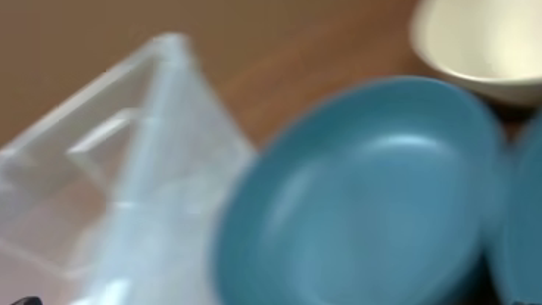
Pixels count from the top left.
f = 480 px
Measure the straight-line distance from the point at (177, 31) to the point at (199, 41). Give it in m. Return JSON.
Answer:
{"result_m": 0.031}
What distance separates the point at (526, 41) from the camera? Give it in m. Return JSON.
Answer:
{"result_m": 0.353}
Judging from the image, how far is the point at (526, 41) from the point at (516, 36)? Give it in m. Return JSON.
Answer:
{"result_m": 0.014}
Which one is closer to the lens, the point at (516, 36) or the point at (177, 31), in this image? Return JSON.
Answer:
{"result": "point at (516, 36)"}
